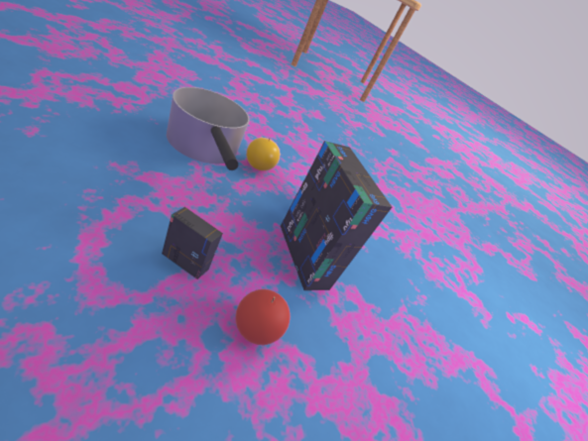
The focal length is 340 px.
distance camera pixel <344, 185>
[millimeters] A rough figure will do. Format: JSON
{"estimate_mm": 520}

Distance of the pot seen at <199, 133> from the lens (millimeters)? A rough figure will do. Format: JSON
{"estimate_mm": 716}

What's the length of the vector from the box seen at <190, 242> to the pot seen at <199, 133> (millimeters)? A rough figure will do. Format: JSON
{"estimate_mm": 311}

